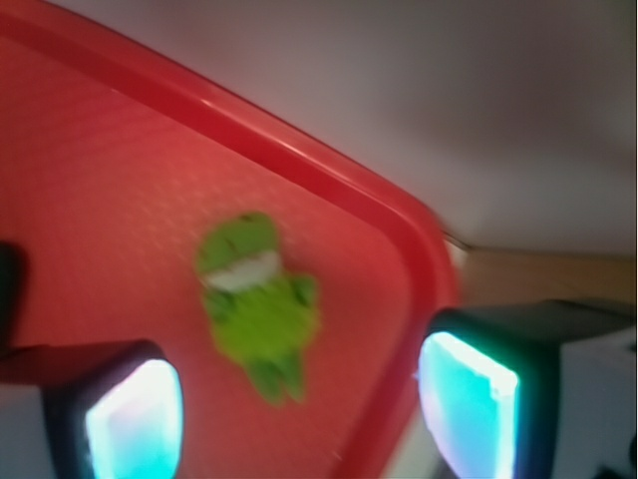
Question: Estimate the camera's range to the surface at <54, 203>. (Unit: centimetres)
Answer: 14.1

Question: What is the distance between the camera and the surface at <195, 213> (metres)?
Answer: 0.152

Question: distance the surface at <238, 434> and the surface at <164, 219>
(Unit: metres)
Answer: 0.110

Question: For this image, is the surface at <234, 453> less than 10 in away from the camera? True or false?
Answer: True.

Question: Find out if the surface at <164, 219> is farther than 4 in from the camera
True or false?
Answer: True.

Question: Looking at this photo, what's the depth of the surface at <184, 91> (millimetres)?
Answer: 139

